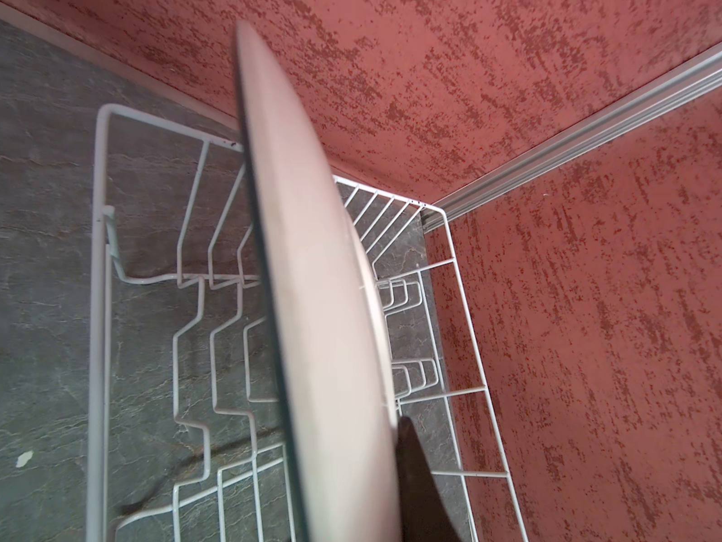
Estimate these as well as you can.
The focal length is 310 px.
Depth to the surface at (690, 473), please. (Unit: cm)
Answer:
32.7 cm
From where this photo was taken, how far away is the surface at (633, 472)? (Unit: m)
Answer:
0.361 m
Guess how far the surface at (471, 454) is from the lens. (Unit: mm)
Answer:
513 mm
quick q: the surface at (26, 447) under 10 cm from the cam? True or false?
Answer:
false
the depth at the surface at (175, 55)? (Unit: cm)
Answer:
29.6 cm
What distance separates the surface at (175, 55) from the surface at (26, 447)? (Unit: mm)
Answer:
307 mm
